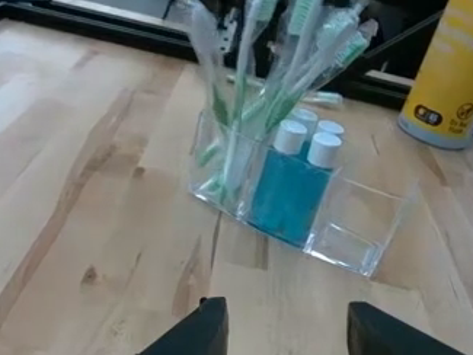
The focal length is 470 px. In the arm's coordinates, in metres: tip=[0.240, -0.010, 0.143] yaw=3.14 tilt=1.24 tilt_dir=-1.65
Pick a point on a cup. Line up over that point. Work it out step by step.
Cup: at (288, 189)
Going straight down, the gripper lands: below the image
Offset right in the image ≈ 0.043 m
Offset up in the image ≈ 0.210 m
Image right, in the arm's axes = (cos(yaw), sin(yaw)) = (cos(3.14), sin(3.14)) = (-1.000, 0.002)
Image up, in the arm's axes = (-sin(yaw), cos(yaw)) = (-0.002, -1.000)
Move = offset right * image right + offset up * image up = 0.043 * (-1.000, 0.002) + 0.210 * (-0.002, -1.000) = (-0.043, -0.210) m
New position = tip + move = (0.240, -0.010) + (-0.043, -0.210) = (0.197, -0.220) m
Length of the move = sqrt((-0.043)^2 + (-0.210)^2) = 0.214 m
Lined up to begin with (within 0.02 m)? 0.214 >= 0.02, so no
